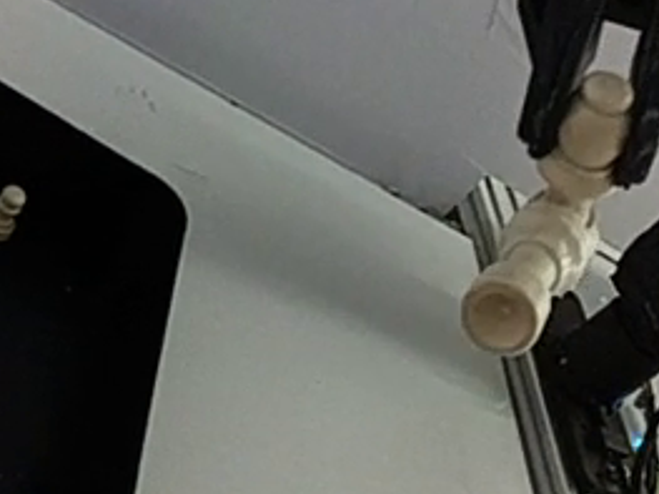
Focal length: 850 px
the spot at pixel (459, 420) z distance from camera:
51.2 cm
measured depth of the spot at pixel (422, 364):
52.6 cm
camera-nearest of the spot at pixel (364, 259) and the spot at pixel (605, 81):
The spot at pixel (605, 81)
camera range to the spot at pixel (417, 31):
59.5 cm
distance from camera to the spot at pixel (422, 425):
48.7 cm
